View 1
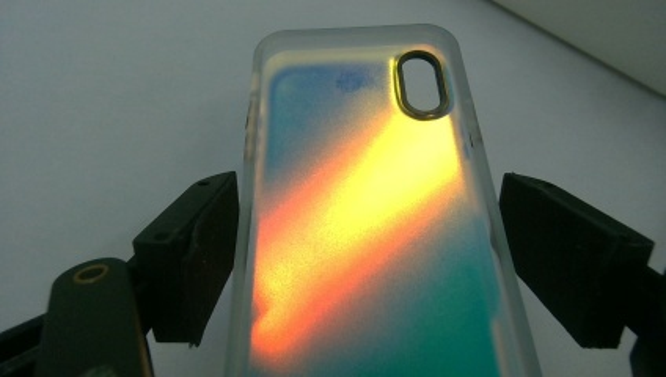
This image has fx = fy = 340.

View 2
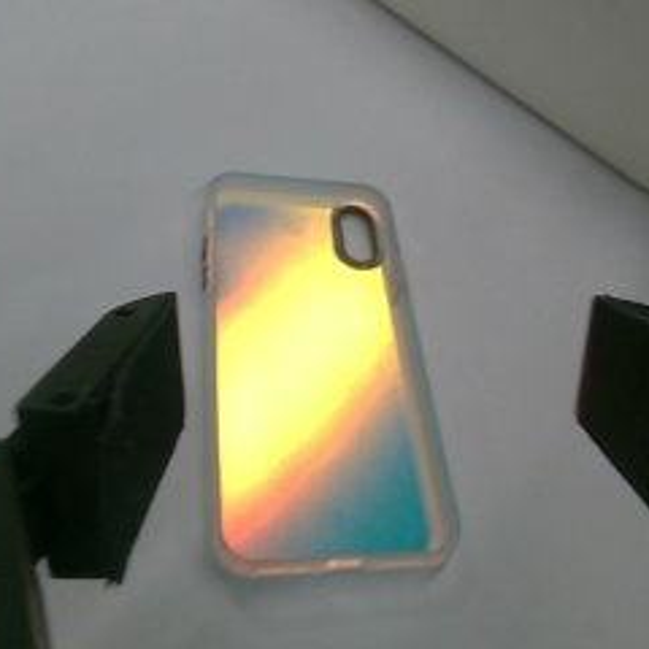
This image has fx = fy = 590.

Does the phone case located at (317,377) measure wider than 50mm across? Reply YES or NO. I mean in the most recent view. YES.
